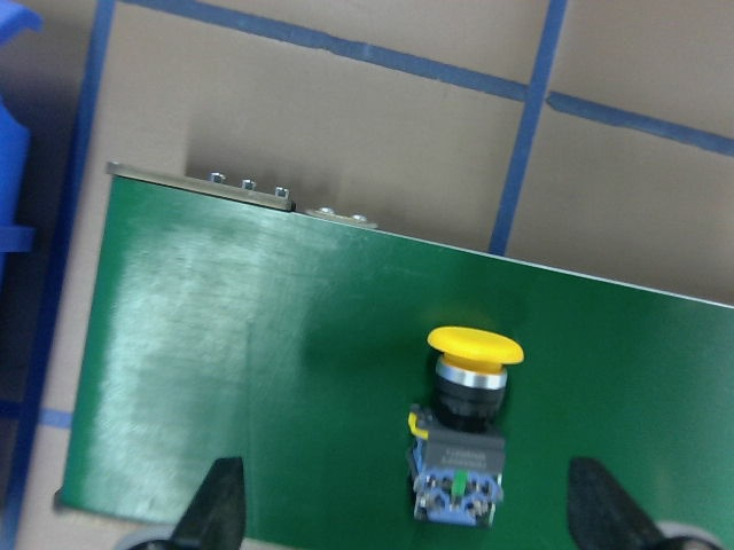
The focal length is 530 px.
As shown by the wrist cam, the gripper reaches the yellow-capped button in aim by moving up.
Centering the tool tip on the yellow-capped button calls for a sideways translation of 3.3 cm right.
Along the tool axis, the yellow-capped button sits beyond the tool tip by 7.3 cm.
